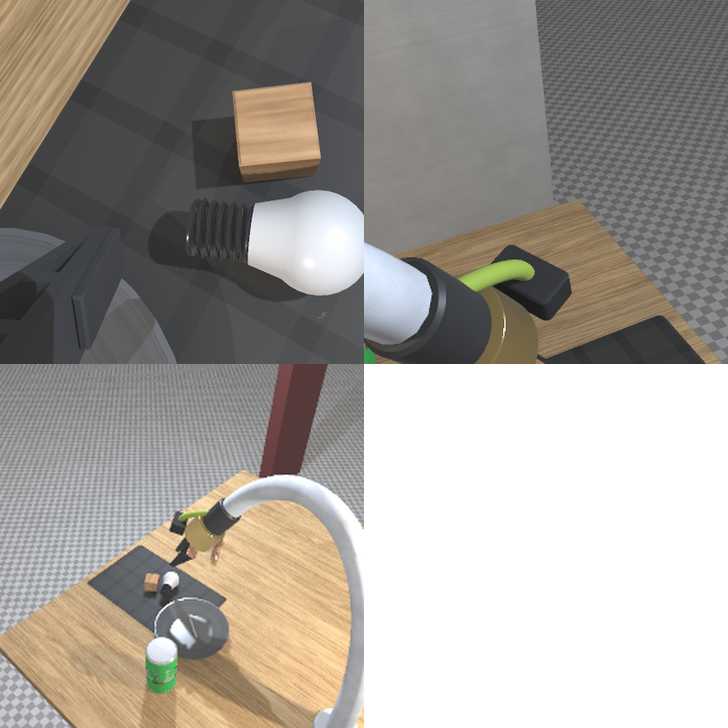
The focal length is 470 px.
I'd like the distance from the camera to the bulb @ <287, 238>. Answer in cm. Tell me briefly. The camera sees the bulb @ <287, 238> at a depth of 17.7 centimetres.
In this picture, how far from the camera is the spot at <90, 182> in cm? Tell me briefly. Looking through the camera, the spot at <90, 182> is about 24.0 centimetres away.
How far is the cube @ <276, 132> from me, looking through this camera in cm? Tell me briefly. The camera sees the cube @ <276, 132> at a depth of 19.2 centimetres.
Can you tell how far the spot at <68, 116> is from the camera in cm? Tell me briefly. The camera sees the spot at <68, 116> at a depth of 25.0 centimetres.
